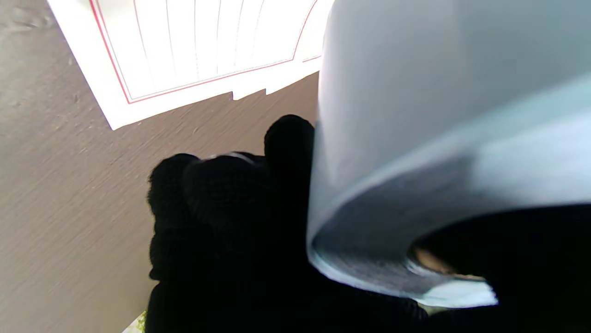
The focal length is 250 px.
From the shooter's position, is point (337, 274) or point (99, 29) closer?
point (337, 274)

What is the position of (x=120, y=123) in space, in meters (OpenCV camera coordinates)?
(-0.128, -0.029, 0.177)

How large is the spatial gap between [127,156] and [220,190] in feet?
0.58

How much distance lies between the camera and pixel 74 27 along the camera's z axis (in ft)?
0.41

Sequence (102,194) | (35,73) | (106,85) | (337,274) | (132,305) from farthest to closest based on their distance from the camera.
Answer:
1. (132,305)
2. (102,194)
3. (106,85)
4. (35,73)
5. (337,274)

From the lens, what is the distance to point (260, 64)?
234mm

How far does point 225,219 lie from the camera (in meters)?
0.07

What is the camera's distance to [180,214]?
7.5 centimetres

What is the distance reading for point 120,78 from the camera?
156 millimetres

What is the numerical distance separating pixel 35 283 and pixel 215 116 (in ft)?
0.72

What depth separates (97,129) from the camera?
16.9 cm

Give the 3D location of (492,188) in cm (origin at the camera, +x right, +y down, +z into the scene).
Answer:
(3.8, 0.5, 5.0)

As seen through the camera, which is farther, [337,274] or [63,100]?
[63,100]

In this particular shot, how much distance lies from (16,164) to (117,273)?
21.5 centimetres

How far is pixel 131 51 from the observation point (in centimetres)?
15.0

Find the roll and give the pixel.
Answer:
[439,115]

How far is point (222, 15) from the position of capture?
0.575ft

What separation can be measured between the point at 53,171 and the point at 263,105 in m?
0.19
